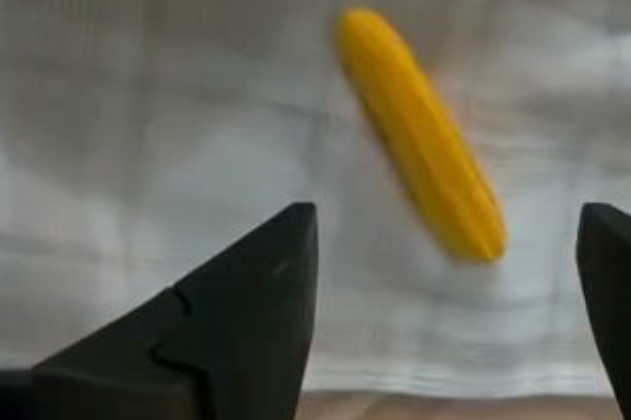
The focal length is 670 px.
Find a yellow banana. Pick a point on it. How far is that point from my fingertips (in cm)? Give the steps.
Where the fingertips would meet: pixel (461, 239), depth ≈ 11.0 cm
Yellow banana: pixel (429, 154), depth ≈ 14.6 cm
Ahead = object depth - fingertip depth = 14.6 - 11.0 = 3.6 cm
Right of the fingertips ≈ -0.4 cm
Down from the fingertips ≈ -1.2 cm
Straight-line distance = √(ahead² + right² + down²) = √(3.6² + (-0.4)² + (-1.2)²) = 3.8 cm
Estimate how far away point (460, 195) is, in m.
0.151
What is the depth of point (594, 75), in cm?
16.8
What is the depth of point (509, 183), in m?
0.167
